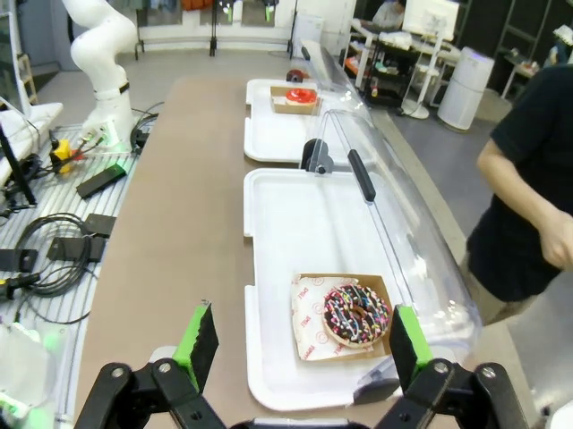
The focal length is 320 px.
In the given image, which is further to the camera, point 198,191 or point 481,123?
point 481,123

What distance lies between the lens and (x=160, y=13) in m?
3.43

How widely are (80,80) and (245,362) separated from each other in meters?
4.06

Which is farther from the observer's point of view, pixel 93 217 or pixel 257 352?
pixel 93 217

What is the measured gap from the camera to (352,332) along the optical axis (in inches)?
15.82

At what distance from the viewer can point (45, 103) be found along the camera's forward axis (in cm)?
266.4

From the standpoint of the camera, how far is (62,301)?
55.8 cm

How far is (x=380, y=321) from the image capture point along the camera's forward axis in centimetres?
41.5

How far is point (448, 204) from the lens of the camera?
7.156 ft

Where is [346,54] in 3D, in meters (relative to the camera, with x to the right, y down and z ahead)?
(0.706, -1.954, 3.415)

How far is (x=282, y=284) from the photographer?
48.8 centimetres

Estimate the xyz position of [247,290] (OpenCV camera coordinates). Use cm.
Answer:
(-5.6, 9.9, 44.8)

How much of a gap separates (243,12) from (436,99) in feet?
8.88

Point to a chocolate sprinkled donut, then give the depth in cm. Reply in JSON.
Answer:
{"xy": [355, 315], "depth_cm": 41.8}

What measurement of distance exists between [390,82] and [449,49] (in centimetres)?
90.8

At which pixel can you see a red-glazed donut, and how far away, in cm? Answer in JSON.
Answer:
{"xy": [300, 95], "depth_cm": 90.7}

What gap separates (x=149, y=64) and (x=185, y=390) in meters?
4.21

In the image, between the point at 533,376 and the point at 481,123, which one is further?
the point at 481,123

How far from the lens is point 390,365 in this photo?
38.2 cm
